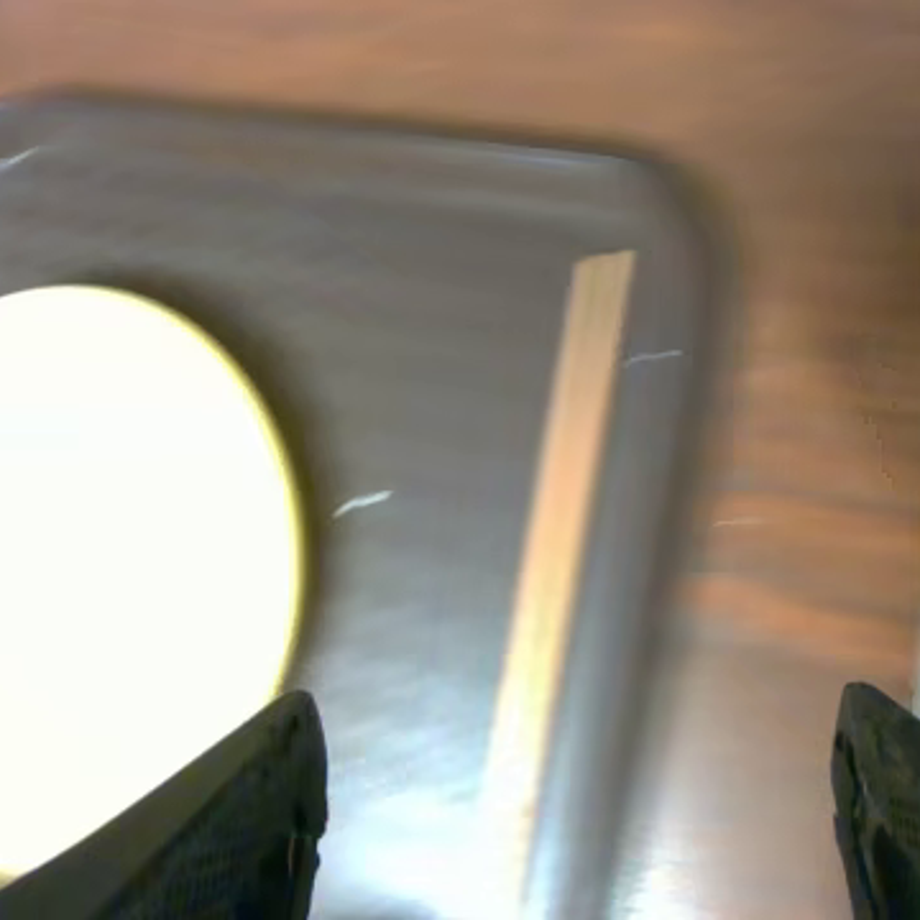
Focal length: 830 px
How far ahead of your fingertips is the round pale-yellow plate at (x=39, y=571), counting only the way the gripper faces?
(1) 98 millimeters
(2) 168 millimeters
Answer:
(2) 168 millimeters
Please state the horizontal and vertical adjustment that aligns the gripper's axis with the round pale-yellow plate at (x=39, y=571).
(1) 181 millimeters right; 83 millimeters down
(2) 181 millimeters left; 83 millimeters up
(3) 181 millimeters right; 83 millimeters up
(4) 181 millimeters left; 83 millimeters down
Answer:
(4) 181 millimeters left; 83 millimeters down
